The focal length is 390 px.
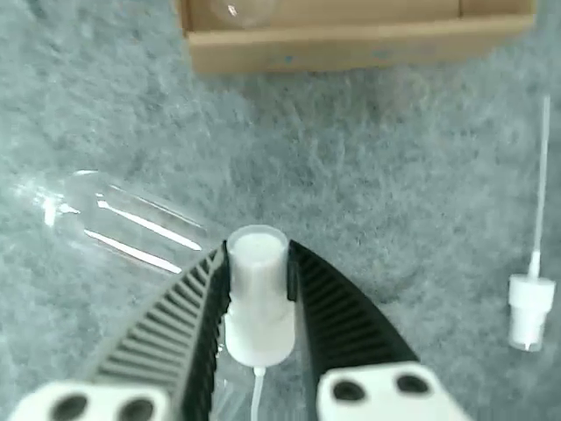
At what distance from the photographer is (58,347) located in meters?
0.20

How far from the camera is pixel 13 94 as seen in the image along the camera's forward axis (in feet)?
0.64

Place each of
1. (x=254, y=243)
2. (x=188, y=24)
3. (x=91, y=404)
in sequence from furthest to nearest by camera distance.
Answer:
(x=188, y=24)
(x=254, y=243)
(x=91, y=404)

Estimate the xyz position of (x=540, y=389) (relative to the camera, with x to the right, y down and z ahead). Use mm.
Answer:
(154, 102, 232)

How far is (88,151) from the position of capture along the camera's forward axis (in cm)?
19.9

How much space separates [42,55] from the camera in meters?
0.19

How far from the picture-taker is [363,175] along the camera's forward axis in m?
0.21

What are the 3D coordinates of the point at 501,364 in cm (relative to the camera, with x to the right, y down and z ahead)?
(12.8, 8.5, 22.8)

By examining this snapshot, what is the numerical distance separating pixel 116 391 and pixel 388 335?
58mm

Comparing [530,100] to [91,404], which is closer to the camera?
[91,404]

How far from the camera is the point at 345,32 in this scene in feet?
0.53

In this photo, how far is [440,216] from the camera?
0.716 ft

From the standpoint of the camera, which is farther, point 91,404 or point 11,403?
point 11,403

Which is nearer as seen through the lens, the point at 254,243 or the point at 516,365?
the point at 254,243

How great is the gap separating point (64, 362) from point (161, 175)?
4.30 inches

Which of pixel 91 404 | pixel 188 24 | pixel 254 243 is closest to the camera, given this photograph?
pixel 91 404

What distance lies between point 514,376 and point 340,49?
20.6cm

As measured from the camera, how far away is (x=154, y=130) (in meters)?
0.20

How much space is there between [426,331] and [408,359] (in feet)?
0.50

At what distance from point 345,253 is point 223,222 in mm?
68

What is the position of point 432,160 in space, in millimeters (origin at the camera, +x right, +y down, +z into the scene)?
(83, -30, 215)

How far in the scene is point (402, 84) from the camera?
21.0 centimetres
